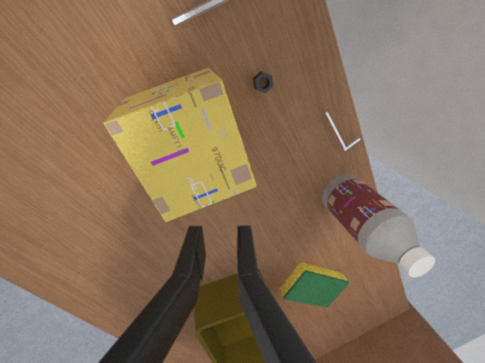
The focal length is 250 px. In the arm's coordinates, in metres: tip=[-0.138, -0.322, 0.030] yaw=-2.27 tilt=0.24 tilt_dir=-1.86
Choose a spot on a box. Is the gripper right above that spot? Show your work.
Box: pixel (183, 144)
Going straight down, the gripper lands at: (201, 152)
Error right in the image ≈ -0.013 m
Error up in the image ≈ 0.010 m
Image right, in the arm's axes = (cos(yaw), sin(yaw)) = (cos(-2.27), sin(-2.27)) = (-0.644, -0.765)
Image up, in the arm's axes = (-sin(yaw), cos(yaw)) = (0.765, -0.644)
Move = error right × image right + error up × image up = -0.013 × (-0.644, -0.765) + 0.010 × (0.765, -0.644) = (0.016, 0.004) m
Target = tip + move = (-0.138, -0.322) + (0.016, 0.004) = (-0.122, -0.318) m
Length of the move = √(0.016² + 0.004²) = 0.016 m
Lined up (within 0.02 m)? 0.016 < 0.02, so yes
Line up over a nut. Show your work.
Nut: pixel (268, 82)
Going straight down, the gripper lands at: (201, 152)
Error right in the image ≈ 0.084 m
Error up in the image ≈ 0.040 m
Image right, in the arm's axes = (cos(yaw), sin(yaw)) = (cos(-2.27), sin(-2.27)) = (-0.644, -0.765)
Image up, in the arm's axes = (-sin(yaw), cos(yaw)) = (0.765, -0.644)
Move = error right × image right + error up × image up = 0.084 × (-0.644, -0.765) + 0.040 × (0.765, -0.644) = (-0.023, -0.090) m
Target = tip + move = (-0.138, -0.322) + (-0.023, -0.090) = (-0.161, -0.412) m
Length of the move = √((-0.023)² + (-0.090)²) = 0.093 m
Lined up before moving (within 0.02 m)? 0.093 ≥ 0.02, so no
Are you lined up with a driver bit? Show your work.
Driver bit: pixel (196, 11)
Going straight down, the gripper lands at: (201, 152)
Error right in the image ≈ 0.012 m
Error up in the image ≈ 0.103 m
Image right, in the arm's axes = (cos(yaw), sin(yaw)) = (cos(-2.27), sin(-2.27)) = (-0.644, -0.765)
Image up, in the arm's axes = (-sin(yaw), cos(yaw)) = (0.765, -0.644)
Move = error right × image right + error up × image up = 0.012 × (-0.644, -0.765) + 0.103 × (0.765, -0.644) = (0.071, -0.076) m
Target = tip + move = (-0.138, -0.322) + (0.071, -0.076) = (-0.067, -0.398) m
Length of the move = √(0.071² + (-0.076)²) = 0.104 m
Lined up (within 0.02 m)? 0.104 ≥ 0.02, so no
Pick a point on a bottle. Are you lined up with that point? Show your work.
Bottle: pixel (377, 224)
Going straight down, the gripper lands at: (201, 152)
Error right in the image ≈ 0.189 m
Error up in the image ≈ -0.104 m
Image right, in the arm's axes = (cos(yaw), sin(yaw)) = (cos(-2.27), sin(-2.27)) = (-0.644, -0.765)
Image up, in the arm's axes = (-sin(yaw), cos(yaw)) = (0.765, -0.644)
Move = error right × image right + error up × image up = 0.189 × (-0.644, -0.765) + (-0.104) × (0.765, -0.644) = (-0.201, -0.078) m
Target = tip + move = (-0.138, -0.322) + (-0.201, -0.078) = (-0.339, -0.400) m
Length of the move = √((-0.201)² + (-0.078)²) = 0.216 m
Lined up (within 0.02 m)? 0.216 ≥ 0.02, so no
